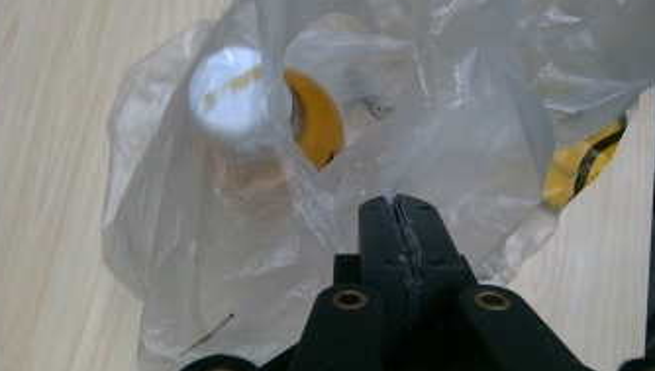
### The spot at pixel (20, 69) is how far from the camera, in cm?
35 cm

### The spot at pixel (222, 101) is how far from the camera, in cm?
13 cm

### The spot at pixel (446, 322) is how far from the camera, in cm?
8 cm

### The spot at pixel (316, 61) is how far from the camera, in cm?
29 cm

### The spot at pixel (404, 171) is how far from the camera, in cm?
14 cm

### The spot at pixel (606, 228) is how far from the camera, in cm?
27 cm

